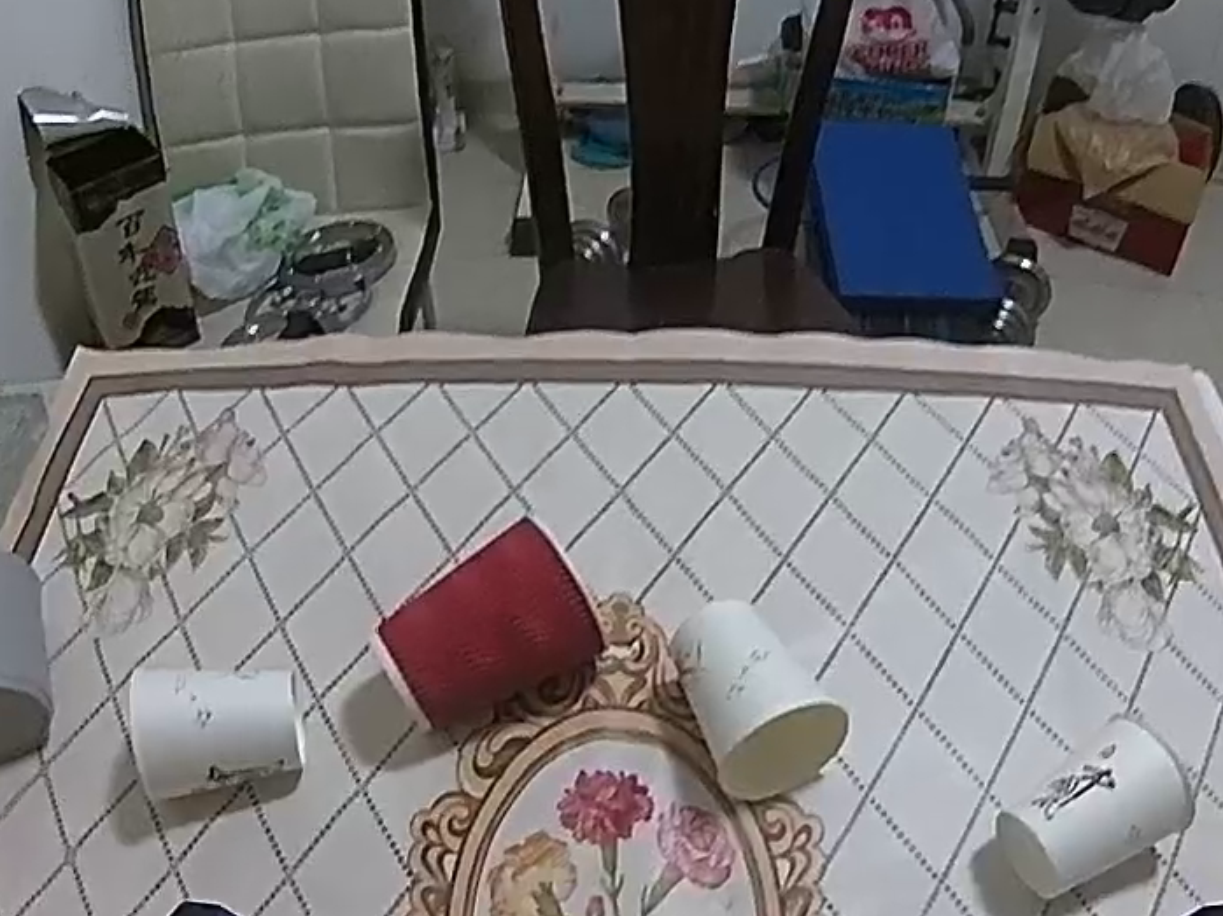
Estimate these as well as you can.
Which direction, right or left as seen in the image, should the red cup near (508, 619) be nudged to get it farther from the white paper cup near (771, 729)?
left
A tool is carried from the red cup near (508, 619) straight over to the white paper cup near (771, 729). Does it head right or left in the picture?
right
